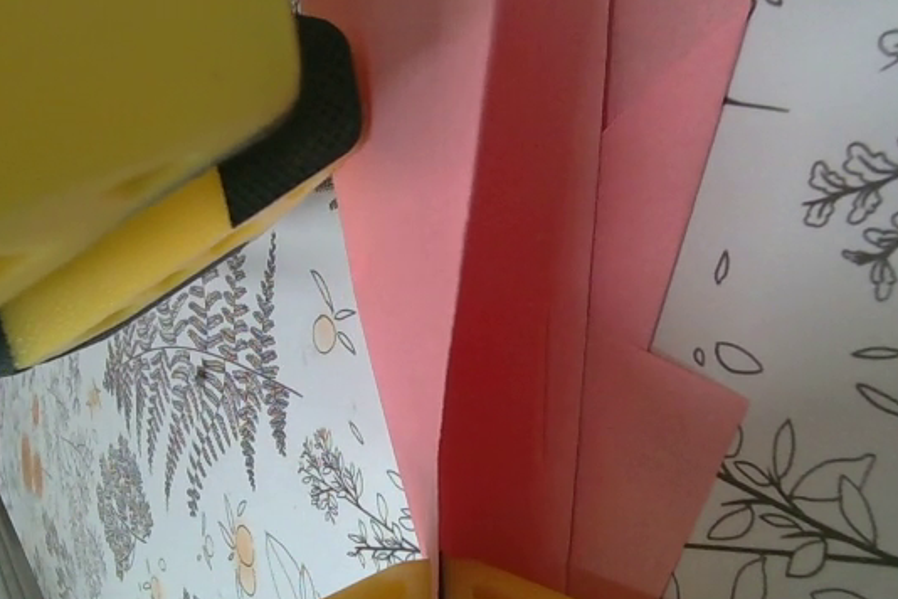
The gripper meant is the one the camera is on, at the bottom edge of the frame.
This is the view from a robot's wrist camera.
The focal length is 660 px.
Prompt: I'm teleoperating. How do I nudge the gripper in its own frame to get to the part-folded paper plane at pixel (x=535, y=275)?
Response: Right by 1.3 centimetres / up by 4.3 centimetres / forward by 1.1 centimetres

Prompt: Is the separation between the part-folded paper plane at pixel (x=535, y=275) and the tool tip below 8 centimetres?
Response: Yes

